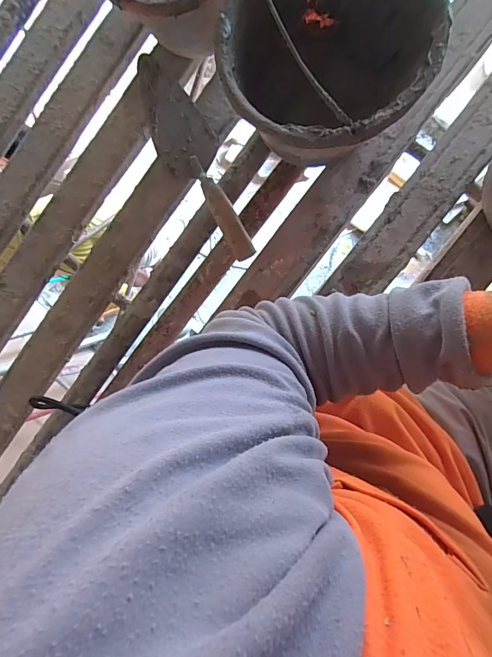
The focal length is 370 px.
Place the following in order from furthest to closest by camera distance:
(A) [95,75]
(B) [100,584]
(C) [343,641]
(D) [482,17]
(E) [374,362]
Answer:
(A) [95,75]
(D) [482,17]
(E) [374,362]
(C) [343,641]
(B) [100,584]

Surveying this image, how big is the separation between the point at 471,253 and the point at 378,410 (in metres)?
0.300

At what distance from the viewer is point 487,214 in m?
0.512

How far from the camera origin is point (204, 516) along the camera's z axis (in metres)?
0.113

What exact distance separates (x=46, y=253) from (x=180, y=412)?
0.554 metres

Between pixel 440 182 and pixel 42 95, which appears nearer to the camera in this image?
pixel 440 182

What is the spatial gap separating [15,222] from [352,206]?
546 mm

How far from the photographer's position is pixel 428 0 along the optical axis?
400 millimetres

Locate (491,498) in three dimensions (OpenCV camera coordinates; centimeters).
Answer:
(25.6, 17.7, 39.1)

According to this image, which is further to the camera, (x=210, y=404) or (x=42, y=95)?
(x=42, y=95)

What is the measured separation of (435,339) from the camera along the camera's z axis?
0.747ft

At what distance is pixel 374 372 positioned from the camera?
256mm

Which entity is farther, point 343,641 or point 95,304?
point 95,304

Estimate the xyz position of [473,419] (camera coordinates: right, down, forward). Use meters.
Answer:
(0.246, 0.098, 0.404)

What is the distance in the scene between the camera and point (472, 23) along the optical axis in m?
0.524

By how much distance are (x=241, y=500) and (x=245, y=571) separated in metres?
0.022

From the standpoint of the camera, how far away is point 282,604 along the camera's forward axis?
3.89 inches

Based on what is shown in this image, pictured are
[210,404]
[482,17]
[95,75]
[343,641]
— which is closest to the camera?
[343,641]

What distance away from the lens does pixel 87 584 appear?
0.089 metres

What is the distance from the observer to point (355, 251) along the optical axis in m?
0.547

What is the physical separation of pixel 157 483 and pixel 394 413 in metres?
0.305

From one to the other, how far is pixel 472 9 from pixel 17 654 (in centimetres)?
77.3

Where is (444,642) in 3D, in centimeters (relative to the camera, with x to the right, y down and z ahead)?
(6.9, 11.0, 13.1)
